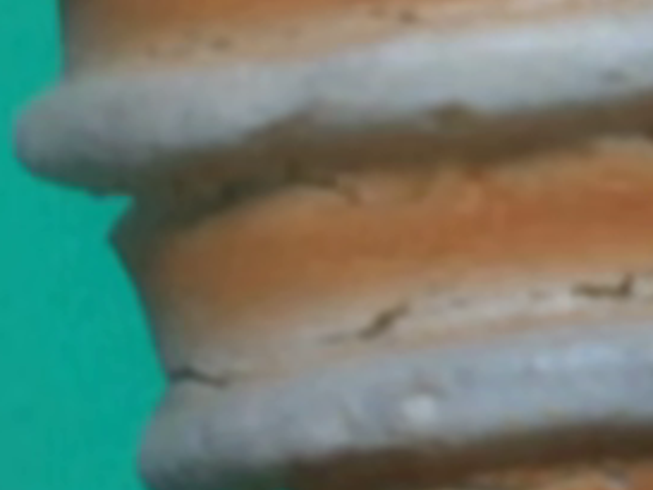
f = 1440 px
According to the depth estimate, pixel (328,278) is 8 centimetres from the camera.
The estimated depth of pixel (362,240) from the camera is 8 centimetres.
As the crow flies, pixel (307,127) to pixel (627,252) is 2 centimetres.
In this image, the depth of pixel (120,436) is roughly 29 centimetres.
